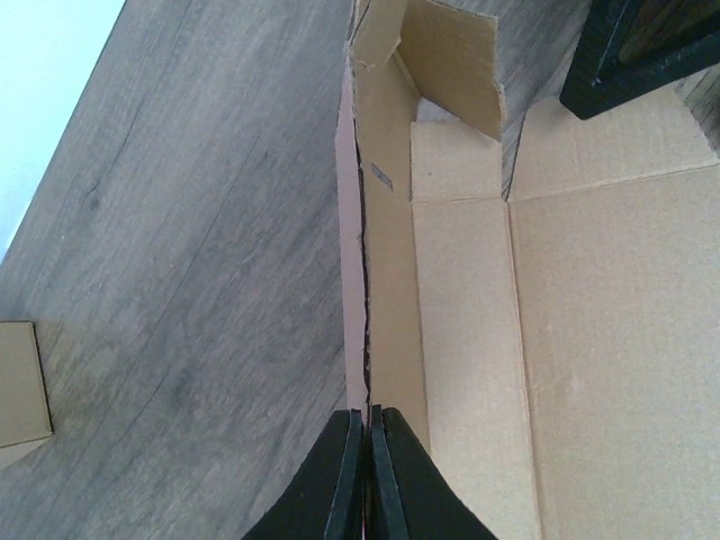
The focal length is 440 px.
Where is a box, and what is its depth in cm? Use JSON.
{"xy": [26, 428], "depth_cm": 36.7}
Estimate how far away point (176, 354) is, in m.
0.323
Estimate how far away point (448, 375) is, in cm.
22.0
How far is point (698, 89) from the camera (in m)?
0.190
